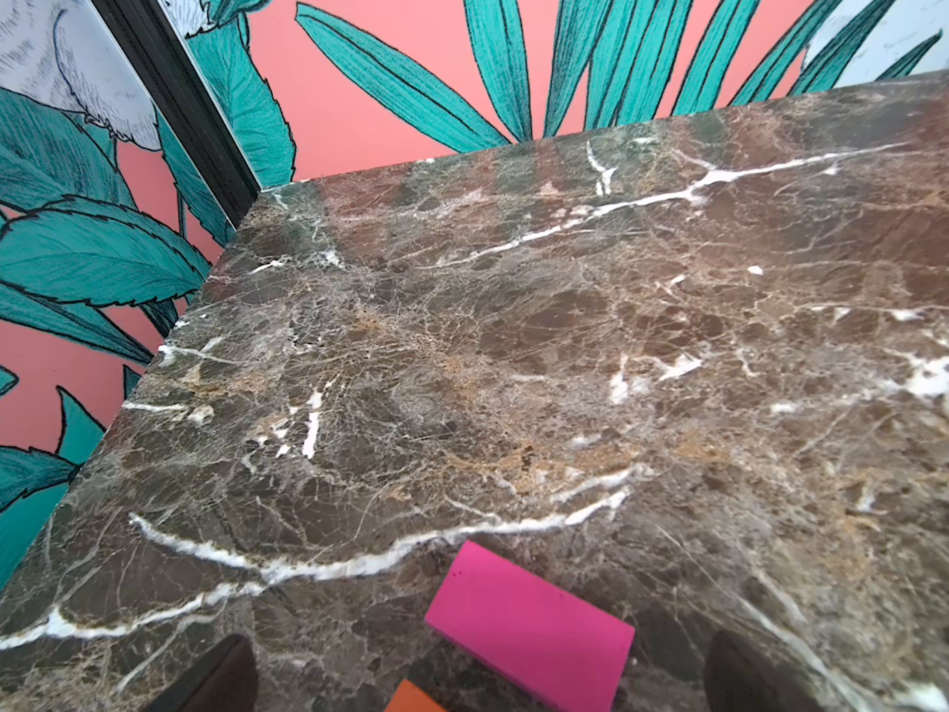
Within 2 cm, is the end effector aimed at the magenta block?
(A) No
(B) Yes
-> (A)
what is distance of the magenta block to the camera
(A) 13.7 cm
(B) 6.5 cm
-> (A)
